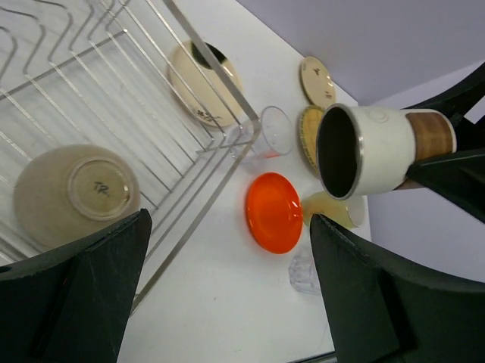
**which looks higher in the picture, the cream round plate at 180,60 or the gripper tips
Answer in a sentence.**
In the picture, the cream round plate at 180,60 appears higher than the gripper tips.

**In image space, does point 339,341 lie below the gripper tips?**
Yes.

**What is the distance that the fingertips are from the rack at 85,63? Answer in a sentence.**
The rack at 85,63 is 342mm away.

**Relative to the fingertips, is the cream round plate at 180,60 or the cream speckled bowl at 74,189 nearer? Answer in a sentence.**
My pick is the cream speckled bowl.

